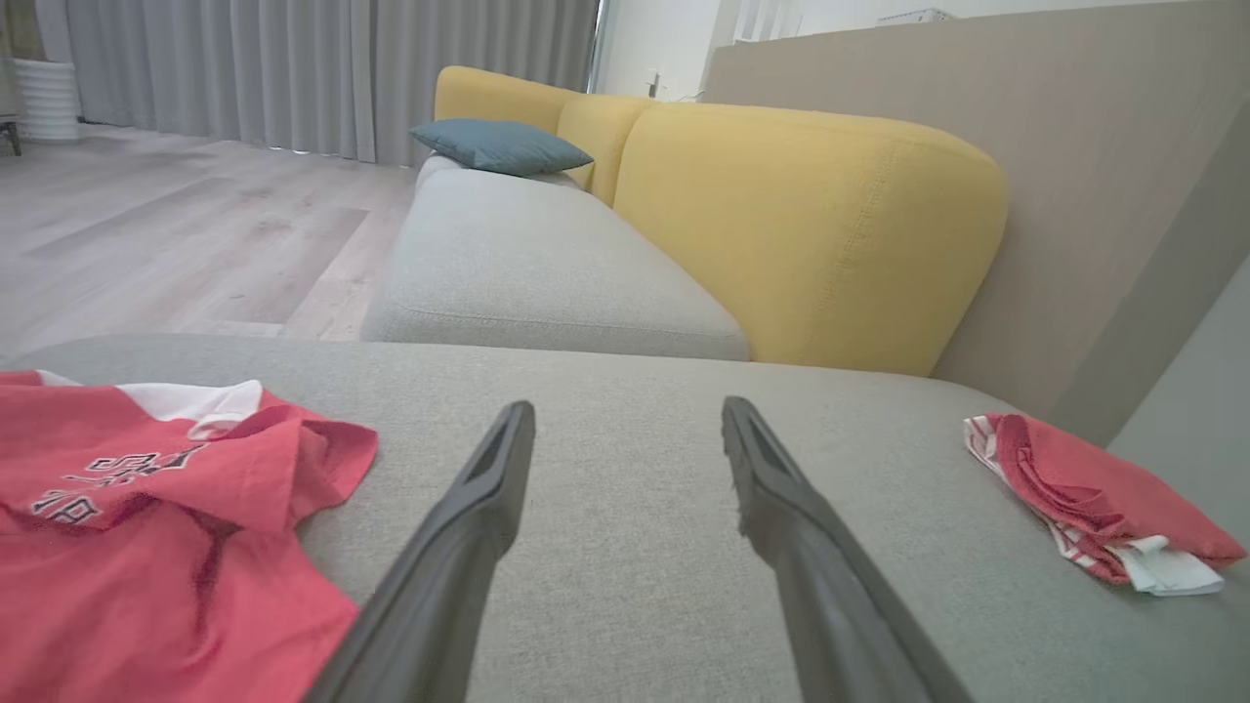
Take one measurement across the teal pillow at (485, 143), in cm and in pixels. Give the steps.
Actual size ≈ 64.6 cm
Edge pixels: (411, 131), (592, 162)
Size in the image = √((592 - 411)² + (162 - 131)²) = 184 px
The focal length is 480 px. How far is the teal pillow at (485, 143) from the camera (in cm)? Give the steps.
Depth = focal length × actual size / size in the image = 480 × 64.6 / 184 = 168.5 cm
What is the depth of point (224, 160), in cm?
241.7
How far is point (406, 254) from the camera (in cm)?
71.5
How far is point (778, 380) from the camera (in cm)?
51.2
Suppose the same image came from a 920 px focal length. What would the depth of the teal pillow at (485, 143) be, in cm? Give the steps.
Depth = focal length × actual size / size in the image = 920 × 64.6 / 184 = 323.0 cm
